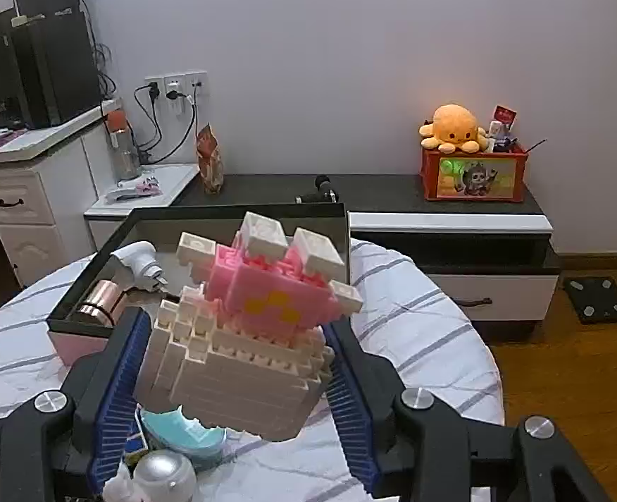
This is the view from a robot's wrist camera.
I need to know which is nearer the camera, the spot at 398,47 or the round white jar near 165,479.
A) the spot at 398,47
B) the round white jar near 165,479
B

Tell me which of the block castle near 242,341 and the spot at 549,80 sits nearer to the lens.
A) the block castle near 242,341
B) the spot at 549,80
A

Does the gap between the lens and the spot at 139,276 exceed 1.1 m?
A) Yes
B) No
B

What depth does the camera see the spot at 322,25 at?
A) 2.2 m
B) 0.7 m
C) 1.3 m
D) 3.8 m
C

